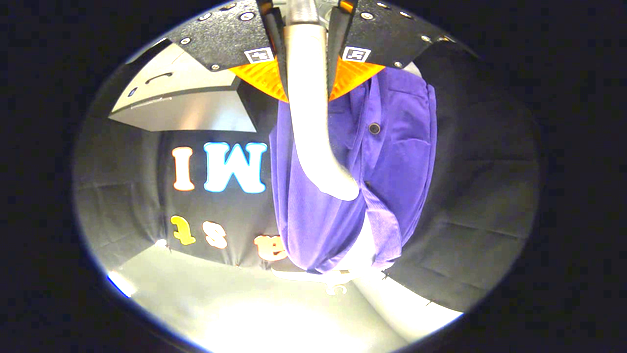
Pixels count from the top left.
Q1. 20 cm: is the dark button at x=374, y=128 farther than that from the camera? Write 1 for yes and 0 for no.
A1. 1

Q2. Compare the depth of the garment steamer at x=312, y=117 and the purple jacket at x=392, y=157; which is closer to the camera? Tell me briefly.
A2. The garment steamer is nearer.

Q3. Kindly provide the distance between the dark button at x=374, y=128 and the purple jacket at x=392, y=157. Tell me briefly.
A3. It comes to 8.6 cm.

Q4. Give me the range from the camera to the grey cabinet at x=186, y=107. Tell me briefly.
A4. Depth: 29.3 cm.

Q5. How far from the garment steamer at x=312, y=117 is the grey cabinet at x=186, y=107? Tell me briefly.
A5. They're about 39.3 cm apart.

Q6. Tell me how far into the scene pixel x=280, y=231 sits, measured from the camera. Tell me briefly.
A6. About 33.1 cm.

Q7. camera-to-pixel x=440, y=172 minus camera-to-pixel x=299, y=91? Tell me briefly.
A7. It's 57.7 cm deeper.

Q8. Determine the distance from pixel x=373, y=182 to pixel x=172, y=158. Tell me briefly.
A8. I get 106.5 cm.

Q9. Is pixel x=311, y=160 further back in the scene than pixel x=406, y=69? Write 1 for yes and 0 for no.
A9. 0

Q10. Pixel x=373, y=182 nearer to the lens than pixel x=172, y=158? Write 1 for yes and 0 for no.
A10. 1

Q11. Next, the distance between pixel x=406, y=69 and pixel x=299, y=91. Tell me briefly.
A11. Around 42.4 cm, point to point.

